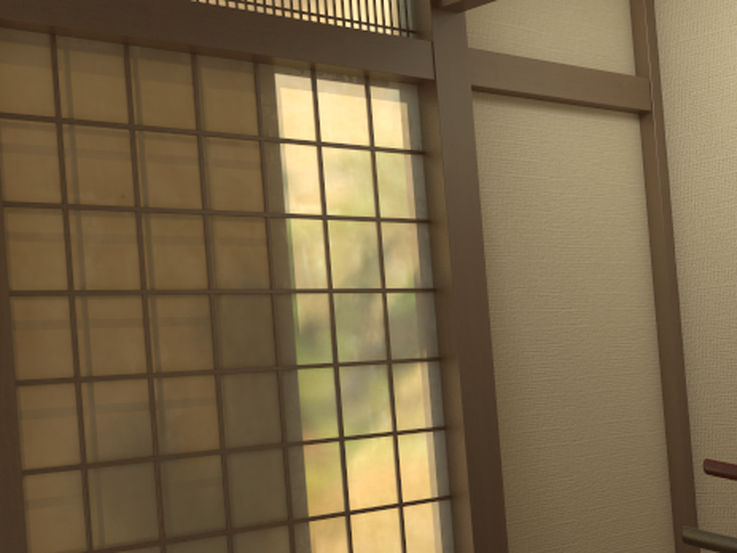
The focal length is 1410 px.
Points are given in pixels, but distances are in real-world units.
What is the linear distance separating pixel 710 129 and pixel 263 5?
2.20 m

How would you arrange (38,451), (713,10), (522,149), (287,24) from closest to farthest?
(38,451) < (287,24) < (522,149) < (713,10)

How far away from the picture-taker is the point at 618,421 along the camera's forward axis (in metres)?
5.80

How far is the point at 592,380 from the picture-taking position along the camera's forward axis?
225 inches

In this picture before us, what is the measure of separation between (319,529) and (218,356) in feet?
2.27

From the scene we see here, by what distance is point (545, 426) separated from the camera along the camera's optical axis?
5.46 meters

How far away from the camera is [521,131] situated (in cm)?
556

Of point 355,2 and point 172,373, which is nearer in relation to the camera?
point 172,373

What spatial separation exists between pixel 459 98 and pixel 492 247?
0.58 metres

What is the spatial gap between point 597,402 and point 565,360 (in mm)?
256

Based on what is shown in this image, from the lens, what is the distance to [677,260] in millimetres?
6077

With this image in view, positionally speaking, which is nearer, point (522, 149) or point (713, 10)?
point (522, 149)

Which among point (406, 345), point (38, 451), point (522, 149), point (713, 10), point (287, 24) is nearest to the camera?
point (38, 451)

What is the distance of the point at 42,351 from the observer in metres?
3.96

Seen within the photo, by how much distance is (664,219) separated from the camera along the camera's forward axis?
19.9ft

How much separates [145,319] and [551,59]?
7.54ft

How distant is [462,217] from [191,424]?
4.57 feet

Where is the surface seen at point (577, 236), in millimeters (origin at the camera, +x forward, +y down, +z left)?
(5734, -158, -841)

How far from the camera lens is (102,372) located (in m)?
4.10

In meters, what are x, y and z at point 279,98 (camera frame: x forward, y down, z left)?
(4.71, -0.59, 0.30)

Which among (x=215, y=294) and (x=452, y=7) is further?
(x=452, y=7)

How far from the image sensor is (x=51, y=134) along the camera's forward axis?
4.07 metres

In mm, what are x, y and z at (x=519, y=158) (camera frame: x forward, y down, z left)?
(5532, -455, -586)
